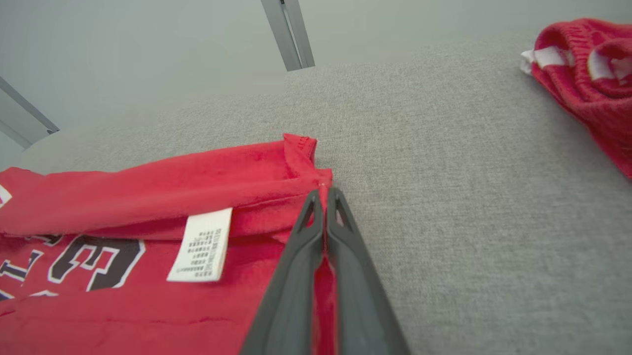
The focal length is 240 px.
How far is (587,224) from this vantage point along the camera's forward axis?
104 mm

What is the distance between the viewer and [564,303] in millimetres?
90

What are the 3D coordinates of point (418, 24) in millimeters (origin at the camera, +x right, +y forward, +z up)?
(213, 501, 319)

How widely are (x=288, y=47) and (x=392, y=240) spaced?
577 mm

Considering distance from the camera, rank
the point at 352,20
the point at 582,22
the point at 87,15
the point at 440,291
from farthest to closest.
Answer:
the point at 87,15 > the point at 352,20 > the point at 582,22 > the point at 440,291

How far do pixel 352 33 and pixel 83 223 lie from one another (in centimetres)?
56.5

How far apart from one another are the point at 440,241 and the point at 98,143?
392 millimetres

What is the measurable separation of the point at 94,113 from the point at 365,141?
1036 millimetres

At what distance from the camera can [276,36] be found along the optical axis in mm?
562

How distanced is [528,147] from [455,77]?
0.308ft

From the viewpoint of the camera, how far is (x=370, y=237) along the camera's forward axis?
127 millimetres

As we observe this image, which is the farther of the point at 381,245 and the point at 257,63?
the point at 257,63

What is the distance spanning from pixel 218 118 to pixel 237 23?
0.418 meters

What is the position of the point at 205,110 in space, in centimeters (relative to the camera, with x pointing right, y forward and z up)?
(-12.7, 28.0, 7.7)

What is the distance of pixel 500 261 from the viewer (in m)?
0.105

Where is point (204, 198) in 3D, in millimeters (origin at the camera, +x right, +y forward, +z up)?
(-59, 131, -11)

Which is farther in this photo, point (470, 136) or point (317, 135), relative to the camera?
point (317, 135)

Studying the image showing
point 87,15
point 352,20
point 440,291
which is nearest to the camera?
point 440,291

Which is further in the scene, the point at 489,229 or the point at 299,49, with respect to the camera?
the point at 299,49

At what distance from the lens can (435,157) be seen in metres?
0.150

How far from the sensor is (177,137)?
0.813 ft

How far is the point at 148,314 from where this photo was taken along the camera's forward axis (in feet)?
0.391

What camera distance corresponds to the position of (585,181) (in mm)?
117
